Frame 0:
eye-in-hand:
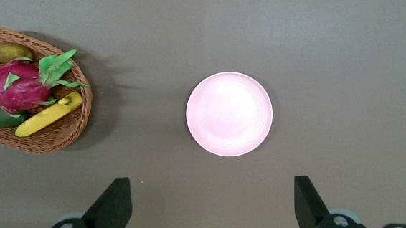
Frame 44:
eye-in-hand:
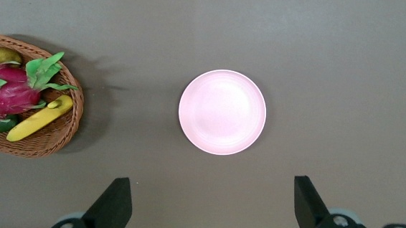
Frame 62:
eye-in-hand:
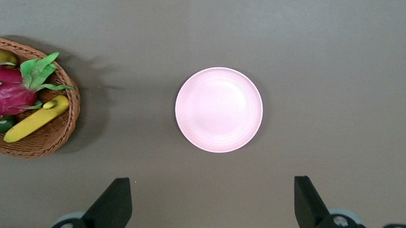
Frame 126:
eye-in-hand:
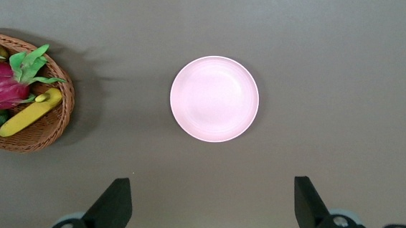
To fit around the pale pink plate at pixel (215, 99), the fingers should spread 20 centimeters.
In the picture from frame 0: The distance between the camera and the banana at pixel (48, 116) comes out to 60 centimeters.
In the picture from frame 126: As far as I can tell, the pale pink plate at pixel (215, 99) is 63 centimeters from the camera.
